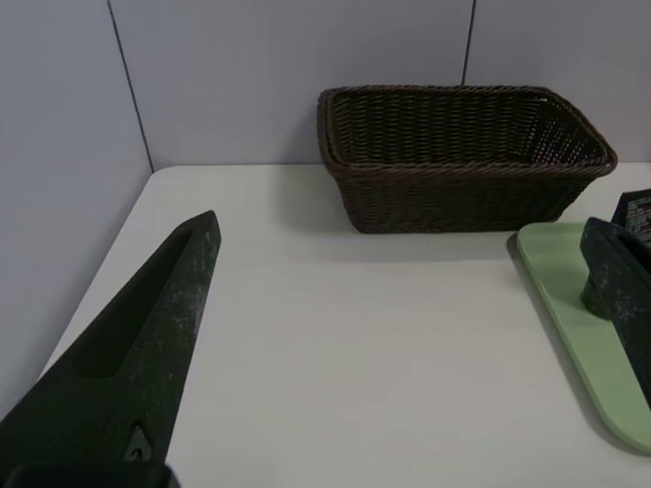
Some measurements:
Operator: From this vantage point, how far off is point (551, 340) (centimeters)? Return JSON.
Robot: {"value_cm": 40.9}
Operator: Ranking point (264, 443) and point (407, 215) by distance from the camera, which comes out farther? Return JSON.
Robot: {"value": "point (407, 215)"}
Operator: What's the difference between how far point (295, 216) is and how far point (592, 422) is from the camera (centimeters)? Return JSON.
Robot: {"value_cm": 22.4}
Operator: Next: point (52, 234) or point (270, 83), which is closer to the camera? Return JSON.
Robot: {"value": "point (52, 234)"}
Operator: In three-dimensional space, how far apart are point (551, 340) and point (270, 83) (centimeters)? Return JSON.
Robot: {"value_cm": 42.8}
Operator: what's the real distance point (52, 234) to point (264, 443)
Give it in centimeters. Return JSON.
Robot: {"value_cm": 25.8}
